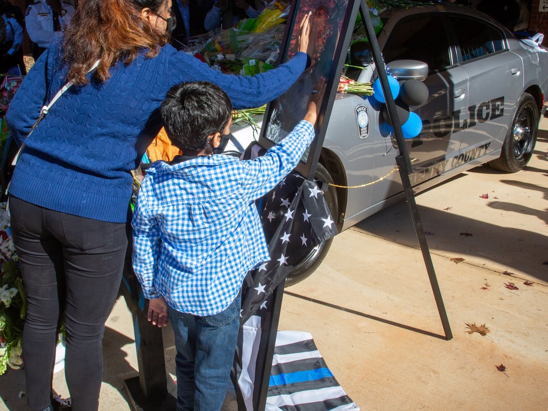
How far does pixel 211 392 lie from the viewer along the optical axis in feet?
7.33

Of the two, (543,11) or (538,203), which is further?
(543,11)

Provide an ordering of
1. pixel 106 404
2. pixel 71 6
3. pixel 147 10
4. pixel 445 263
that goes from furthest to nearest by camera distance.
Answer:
pixel 71 6 → pixel 445 263 → pixel 106 404 → pixel 147 10

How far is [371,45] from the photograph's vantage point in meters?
2.48

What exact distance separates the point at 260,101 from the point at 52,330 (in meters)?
1.24

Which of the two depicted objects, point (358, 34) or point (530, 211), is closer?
point (358, 34)

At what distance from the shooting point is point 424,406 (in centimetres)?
280

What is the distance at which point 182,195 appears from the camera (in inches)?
76.4

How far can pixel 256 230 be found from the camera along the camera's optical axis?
2.22 m

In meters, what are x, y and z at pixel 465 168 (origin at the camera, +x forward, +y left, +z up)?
(5.22, -1.74, 0.34)

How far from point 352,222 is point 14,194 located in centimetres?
253

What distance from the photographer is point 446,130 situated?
4.66m

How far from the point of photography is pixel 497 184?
234 inches

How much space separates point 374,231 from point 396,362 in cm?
184

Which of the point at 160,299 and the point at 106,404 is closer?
the point at 160,299

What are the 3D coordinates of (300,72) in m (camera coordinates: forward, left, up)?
(2.37, -0.11, 0.55)

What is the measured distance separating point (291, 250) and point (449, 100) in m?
2.62

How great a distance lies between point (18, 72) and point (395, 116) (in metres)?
3.72

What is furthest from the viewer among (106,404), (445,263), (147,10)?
(445,263)

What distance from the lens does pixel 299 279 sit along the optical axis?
150 inches

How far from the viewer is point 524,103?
5.82 meters

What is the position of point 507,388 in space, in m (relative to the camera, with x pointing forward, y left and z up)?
(2.93, -1.17, -0.92)

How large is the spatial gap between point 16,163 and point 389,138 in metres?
2.75
